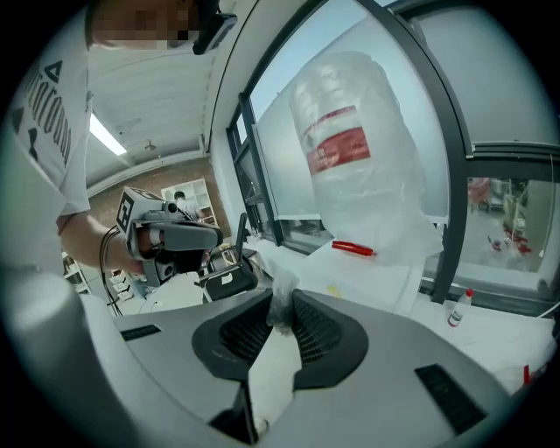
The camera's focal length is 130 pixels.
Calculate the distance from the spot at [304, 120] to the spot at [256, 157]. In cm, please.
~154.0 cm
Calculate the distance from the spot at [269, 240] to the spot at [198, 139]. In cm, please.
~290.7 cm
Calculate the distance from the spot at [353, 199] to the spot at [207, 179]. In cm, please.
~351.9 cm
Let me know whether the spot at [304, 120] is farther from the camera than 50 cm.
no
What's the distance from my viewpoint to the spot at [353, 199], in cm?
~22.4 cm
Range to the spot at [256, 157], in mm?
~1594 mm
